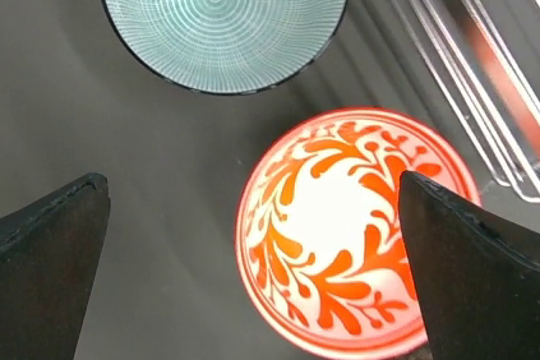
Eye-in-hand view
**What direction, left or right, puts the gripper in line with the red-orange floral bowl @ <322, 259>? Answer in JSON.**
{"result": "right"}

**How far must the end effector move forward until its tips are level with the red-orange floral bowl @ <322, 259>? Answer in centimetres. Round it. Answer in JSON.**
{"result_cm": 3}

